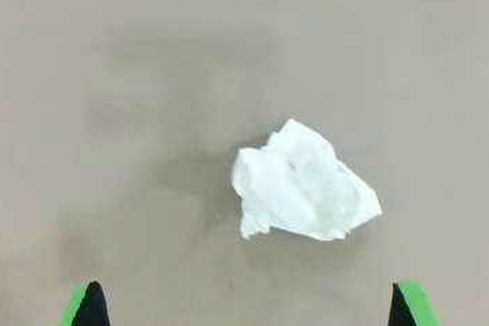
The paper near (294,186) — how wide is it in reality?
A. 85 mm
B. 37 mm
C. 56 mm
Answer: C.
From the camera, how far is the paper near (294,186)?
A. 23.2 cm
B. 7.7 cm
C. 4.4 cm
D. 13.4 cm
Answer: A.
